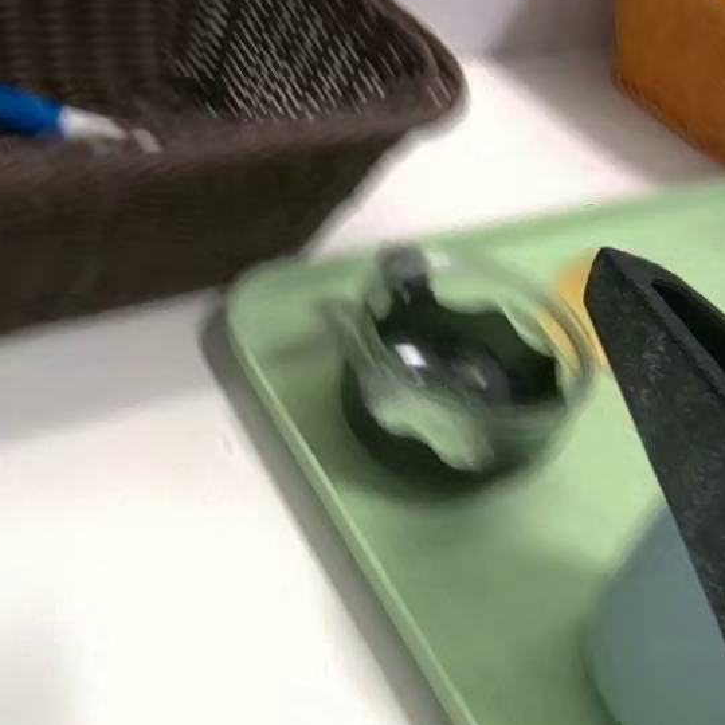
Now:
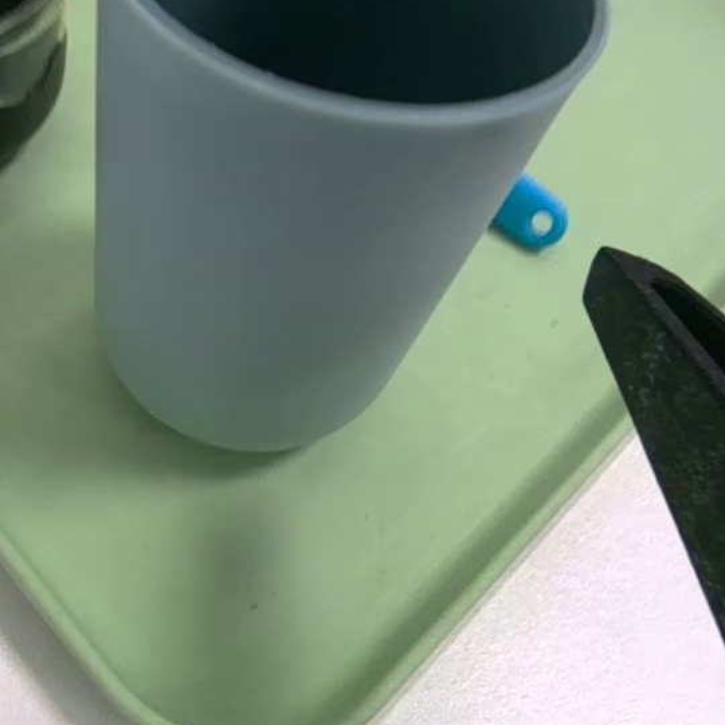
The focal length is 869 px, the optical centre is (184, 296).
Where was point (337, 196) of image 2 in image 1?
out of view
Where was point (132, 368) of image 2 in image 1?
[641, 699]
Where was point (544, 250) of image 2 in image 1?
out of view
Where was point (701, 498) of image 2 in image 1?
on the gripper
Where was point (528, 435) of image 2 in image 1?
out of view
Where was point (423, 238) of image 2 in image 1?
out of view
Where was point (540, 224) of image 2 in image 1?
out of view
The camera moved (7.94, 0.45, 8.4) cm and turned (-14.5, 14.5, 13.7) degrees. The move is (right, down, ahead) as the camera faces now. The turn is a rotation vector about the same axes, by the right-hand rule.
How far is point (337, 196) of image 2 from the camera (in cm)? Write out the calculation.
In image 1: out of view, so can't triangulate
Estimated depth ≈ 11.1 cm
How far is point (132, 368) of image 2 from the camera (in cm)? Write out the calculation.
In image 1: (641, 699)
Lens distortion: small
With the camera's turn undone = (641, 699) rotated by (14.5, -14.5, -13.7) degrees = (414, 357)
Shift in x = 414 - 132 = 282 px
Pixels from centre = 414 - 184 = 230 px
Depth = (focal length · move right - pixels from centre · move ahead) / shift = (869 · 7.94 - 230 · 8.4) / 282 = (6899.86 - 1932) / 282 = 4967.86 / 282 = 17.6 cm
